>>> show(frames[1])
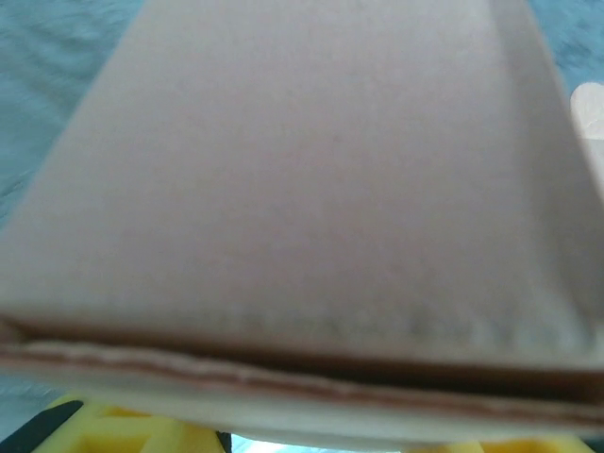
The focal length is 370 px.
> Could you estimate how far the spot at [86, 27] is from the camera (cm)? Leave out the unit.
17.1
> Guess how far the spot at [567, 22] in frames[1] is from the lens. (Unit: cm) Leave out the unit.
51.0
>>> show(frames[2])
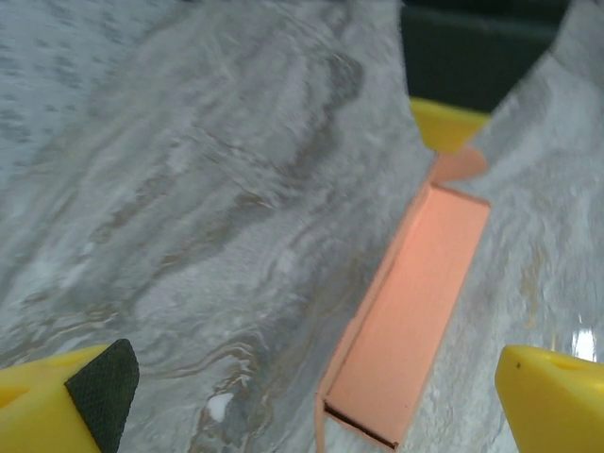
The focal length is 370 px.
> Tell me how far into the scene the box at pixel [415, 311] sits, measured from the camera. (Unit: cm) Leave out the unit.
19.8
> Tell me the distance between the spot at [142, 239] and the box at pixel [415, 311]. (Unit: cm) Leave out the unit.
30.7
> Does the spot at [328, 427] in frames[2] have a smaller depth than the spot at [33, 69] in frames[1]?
nope
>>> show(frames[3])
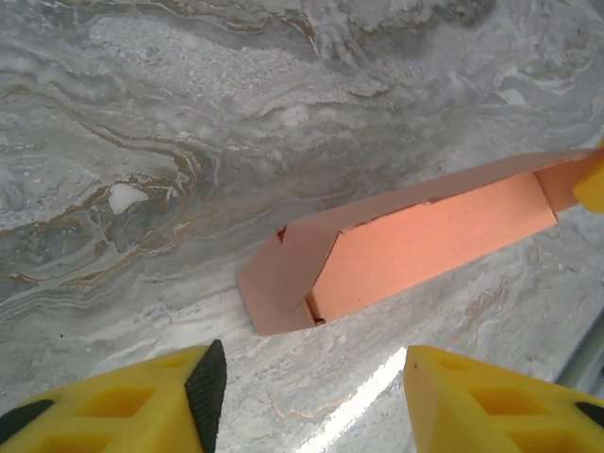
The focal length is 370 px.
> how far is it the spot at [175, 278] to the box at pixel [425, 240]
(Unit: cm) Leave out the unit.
14.8
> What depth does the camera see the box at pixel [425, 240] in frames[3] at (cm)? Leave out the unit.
15.8
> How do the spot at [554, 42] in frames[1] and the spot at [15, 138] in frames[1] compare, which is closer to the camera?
spot at [15, 138] in frames[1]
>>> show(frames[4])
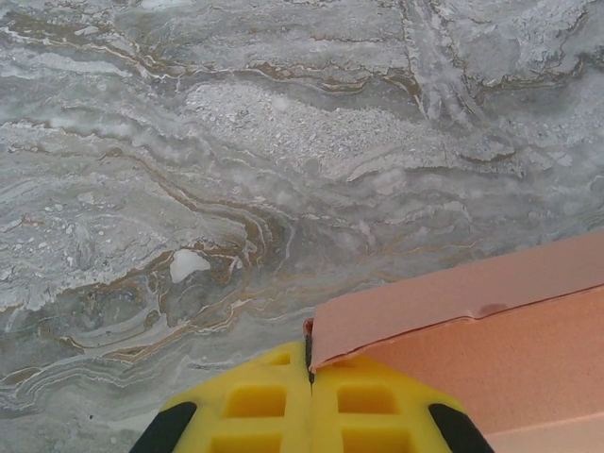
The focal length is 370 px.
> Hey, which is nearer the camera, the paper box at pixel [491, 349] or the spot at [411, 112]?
paper box at pixel [491, 349]
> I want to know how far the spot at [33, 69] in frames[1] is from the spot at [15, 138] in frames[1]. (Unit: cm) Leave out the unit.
3.3
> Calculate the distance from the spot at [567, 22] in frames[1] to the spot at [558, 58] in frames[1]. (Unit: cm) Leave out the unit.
4.5
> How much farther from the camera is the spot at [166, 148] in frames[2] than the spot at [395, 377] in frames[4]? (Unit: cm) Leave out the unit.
39.4
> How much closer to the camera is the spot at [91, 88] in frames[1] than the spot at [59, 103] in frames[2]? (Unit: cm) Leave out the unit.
38.7
